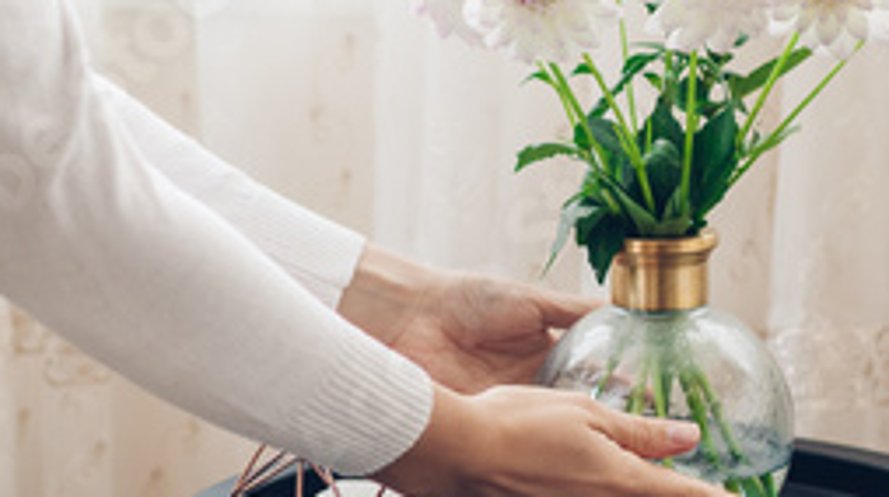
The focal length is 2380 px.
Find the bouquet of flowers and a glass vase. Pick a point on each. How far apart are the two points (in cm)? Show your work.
Bouquet of flowers: at (691, 82), depth ≈ 109.9 cm
Glass vase: at (684, 369), depth ≈ 111.4 cm
Gap across the image ≈ 13.3 cm
Depth gap = 111.4 − 109.9 = 1.5 cm
Distance = √(gap across the image² + depth gap²) = √(13.3² + 1.5²) = 13.4 cm
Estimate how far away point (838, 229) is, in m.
1.46
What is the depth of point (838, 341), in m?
1.47
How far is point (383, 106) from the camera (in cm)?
146.1
